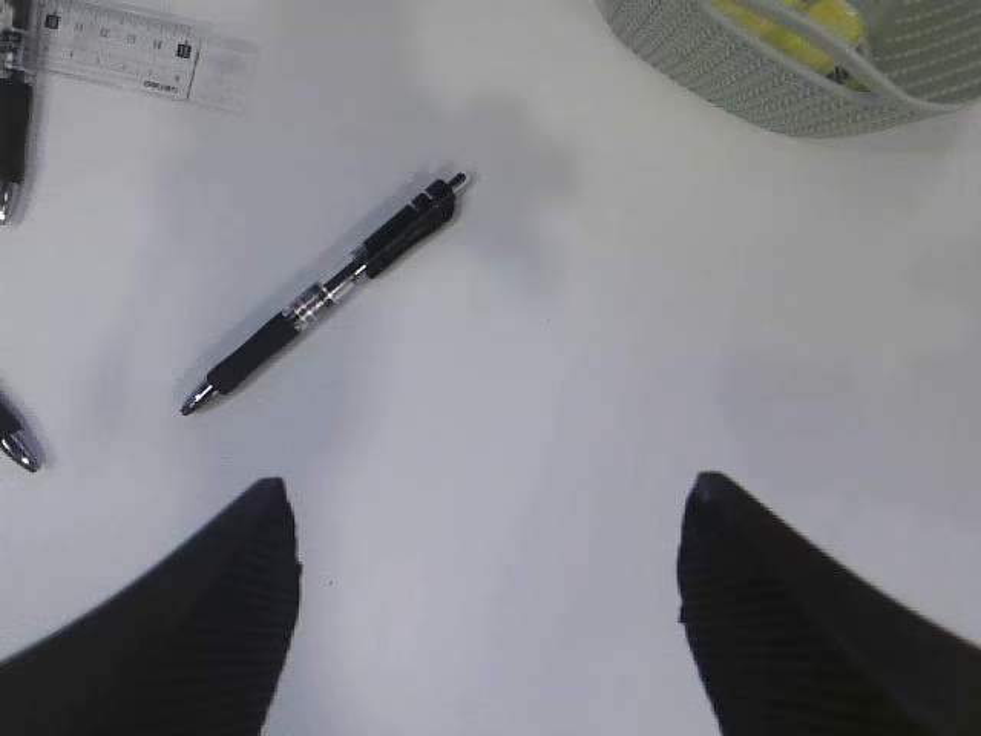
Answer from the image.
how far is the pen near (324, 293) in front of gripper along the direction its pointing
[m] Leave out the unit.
0.185

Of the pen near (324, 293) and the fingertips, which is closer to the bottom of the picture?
the fingertips

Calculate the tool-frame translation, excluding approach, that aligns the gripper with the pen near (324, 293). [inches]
left 2.4, down 1.4

